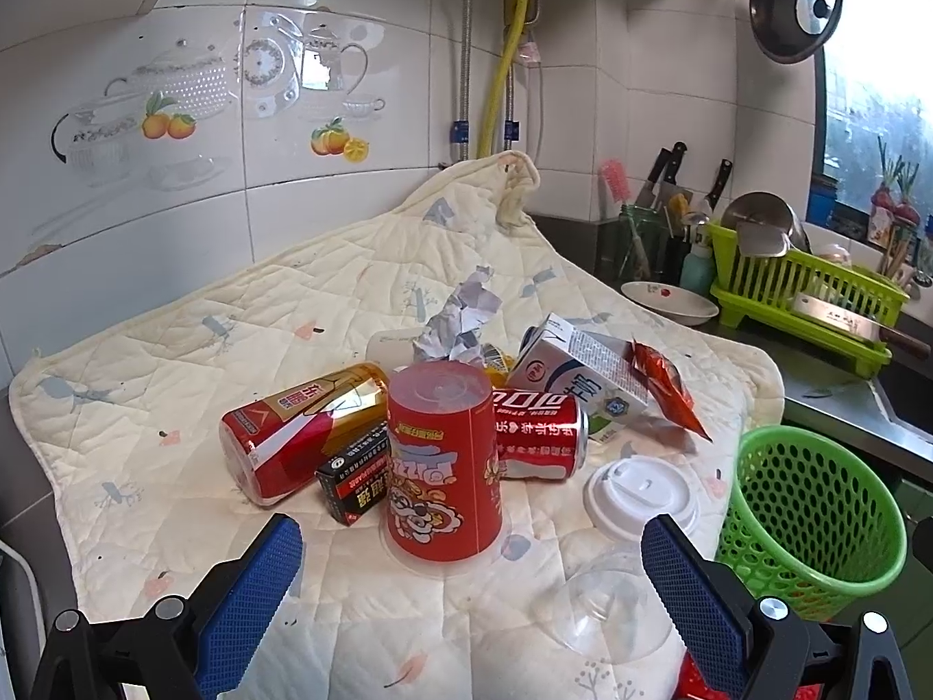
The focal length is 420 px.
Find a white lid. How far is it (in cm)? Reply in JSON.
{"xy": [630, 493], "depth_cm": 28.8}
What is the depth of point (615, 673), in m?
0.19
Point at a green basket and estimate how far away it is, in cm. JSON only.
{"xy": [812, 533], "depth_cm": 44.2}
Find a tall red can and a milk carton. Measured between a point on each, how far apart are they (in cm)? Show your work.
Tall red can: at (443, 489), depth ≈ 22.1 cm
Milk carton: at (561, 356), depth ≈ 32.1 cm
Difference across the image ≈ 11.7 cm
Depth difference = 32.1 − 22.1 = 10.0 cm
Straight-line distance = √(difference across the image² + depth difference²) = √(11.7² + 10.0²) = 15.4 cm
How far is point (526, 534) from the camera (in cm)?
28.0
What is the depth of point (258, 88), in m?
0.35
